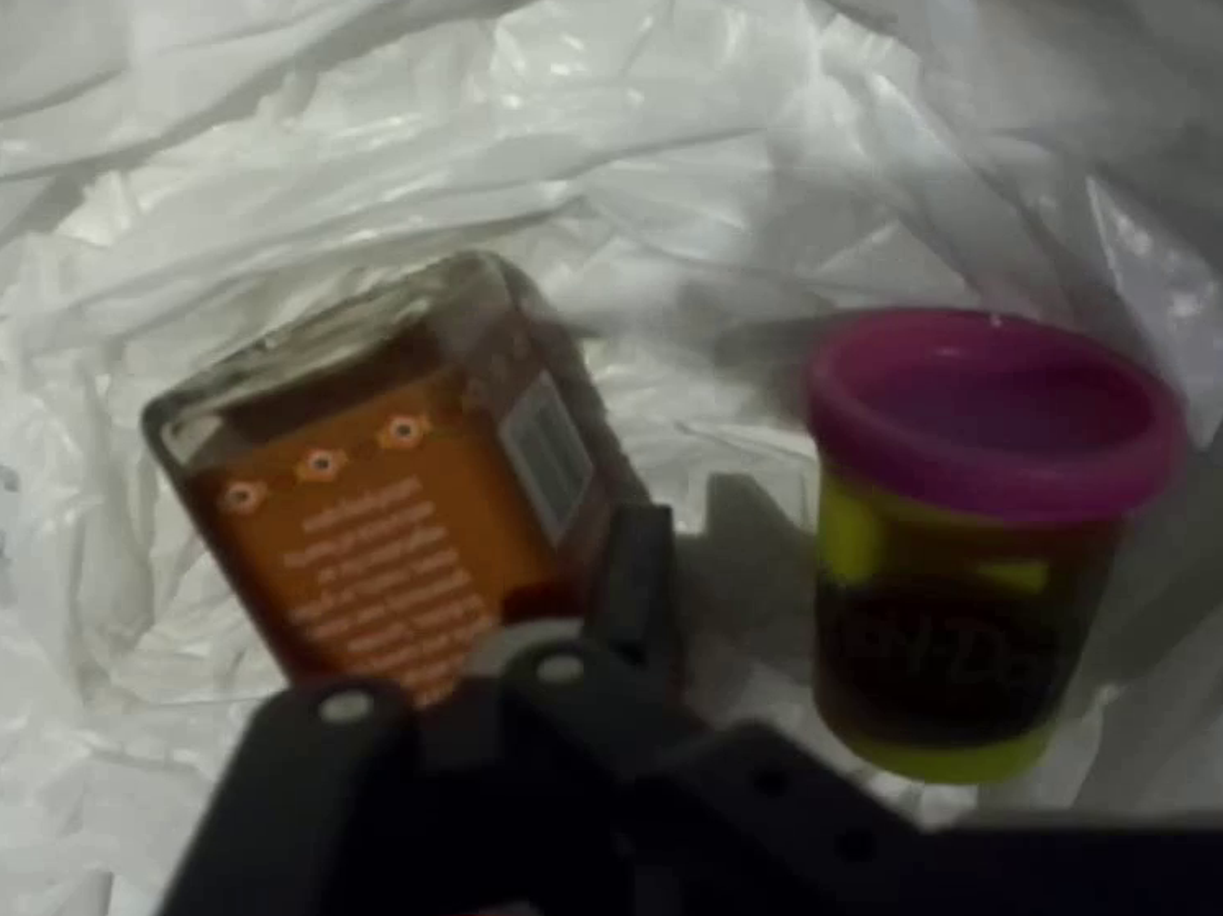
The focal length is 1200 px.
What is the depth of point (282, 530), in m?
0.155
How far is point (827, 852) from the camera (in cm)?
8.4
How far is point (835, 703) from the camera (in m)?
0.180
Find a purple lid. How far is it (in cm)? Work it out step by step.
Location: (982, 412)
Endpoints: (808, 380), (1180, 452)
Size in the image = sqrt((1180 - 808)^2 + (452 - 380)^2) = 379 px
Real size: about 4.9 cm
Distance = focal length * real size / size in the image = 1200 * 4.9 / 379 = 15.5 cm
